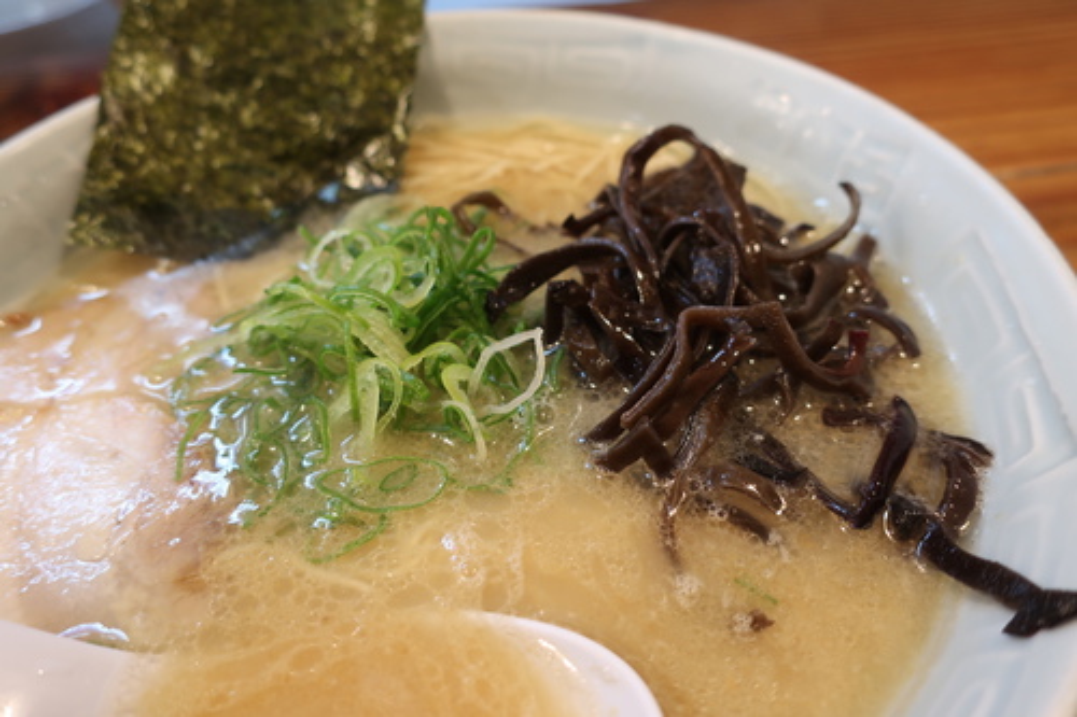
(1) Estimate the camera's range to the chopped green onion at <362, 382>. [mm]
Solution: 184 millimeters
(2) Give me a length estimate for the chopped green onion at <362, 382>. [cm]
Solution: 6.5 centimeters
